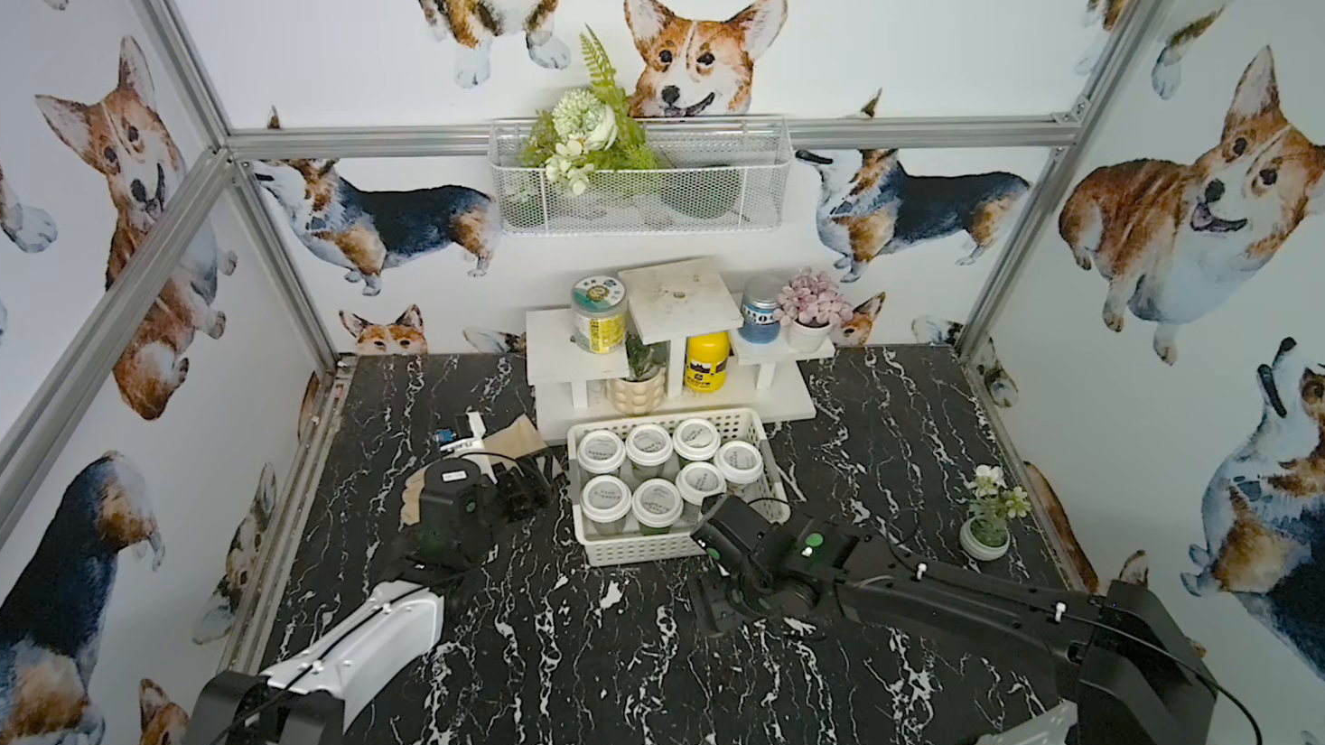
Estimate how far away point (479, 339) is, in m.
1.253
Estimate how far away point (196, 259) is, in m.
0.885
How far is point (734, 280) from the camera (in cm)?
101.3
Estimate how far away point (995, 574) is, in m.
0.960
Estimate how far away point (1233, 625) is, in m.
0.751
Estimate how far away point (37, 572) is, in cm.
62.2
